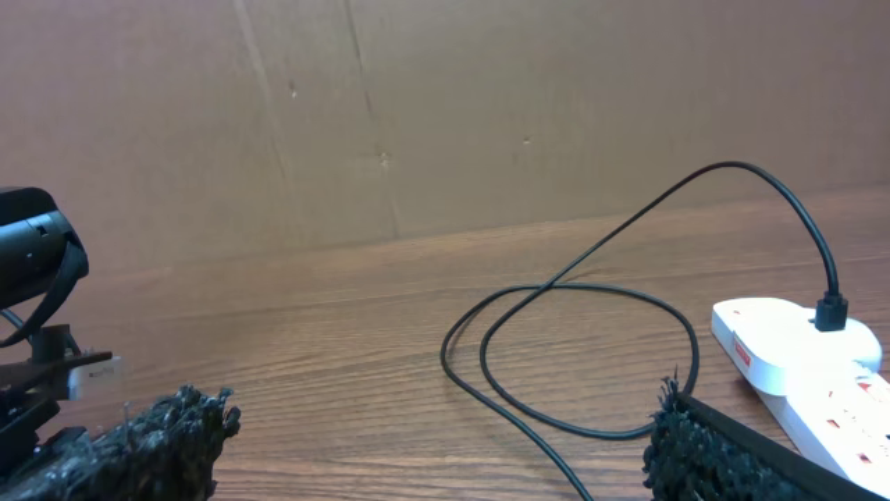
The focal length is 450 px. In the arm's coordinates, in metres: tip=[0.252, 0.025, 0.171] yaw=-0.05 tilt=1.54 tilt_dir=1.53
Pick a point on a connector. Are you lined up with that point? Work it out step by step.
Connector: at (832, 304)
Spot straight below the gripper: below the picture
Error right in the picture ≈ 0.213 m
Error up in the picture ≈ 0.155 m
Picture right, in the arm's axes = (cos(yaw), sin(yaw)) = (cos(-0.05), sin(-0.05)) = (0.999, -0.050)
Picture up, in the arm's axes = (-sin(yaw), cos(yaw)) = (0.050, 0.999)
Move = error right * picture right + error up * picture up = 0.213 * (0.999, -0.050) + 0.155 * (0.050, 0.999) = (0.221, 0.144) m
Goal = tip + move = (0.252, 0.025) + (0.221, 0.144) = (0.473, 0.169) m
Distance to move = sqrt(0.221^2 + 0.144^2) = 0.264 m
Lined up (within 0.02 m)? 0.264 >= 0.02, so no
